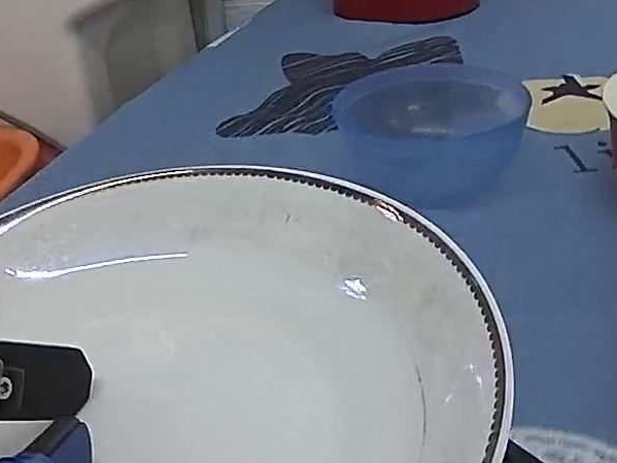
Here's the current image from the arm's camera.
Does the blue plastic bowl @ column 405, row 109 come after or before the image centre in a right-to-left scan?
Answer:
before
Turned upside down by a half turn, would the image show the blue plastic bowl @ column 405, row 109 in its left half?
Answer:
yes
